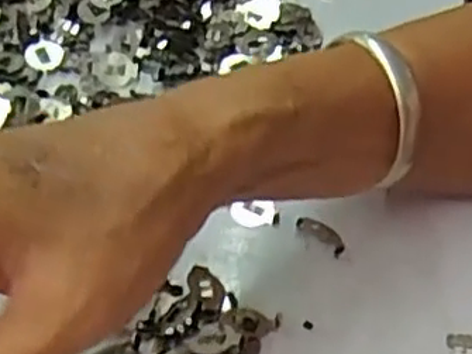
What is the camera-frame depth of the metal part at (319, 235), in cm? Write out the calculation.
Opposite edges: (297, 218), (345, 251)
True span parallel to the image plane ~ 2.3 cm
Apparent span = sqrt((345 - 297)**2 + (251 - 218)**2) = 58 px
Focal length ~ 820 px
Depth = focal length * true span / apparent span = 820 * 2.3 / 58 = 32.5 cm
